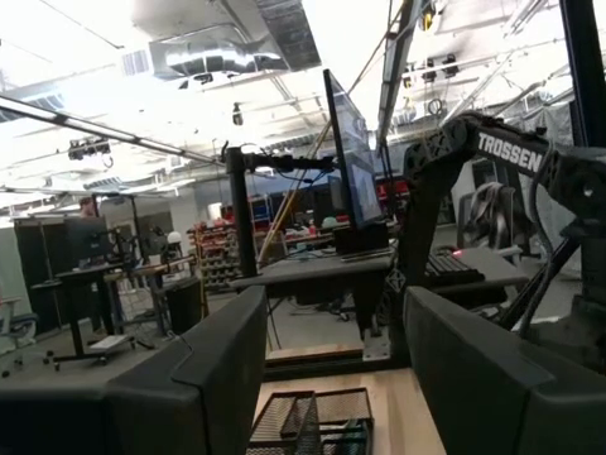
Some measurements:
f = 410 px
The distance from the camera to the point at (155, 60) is 12 ft.
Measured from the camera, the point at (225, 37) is 12 ft away.
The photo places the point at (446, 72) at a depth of 16 ft.
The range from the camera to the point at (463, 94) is 16 ft.
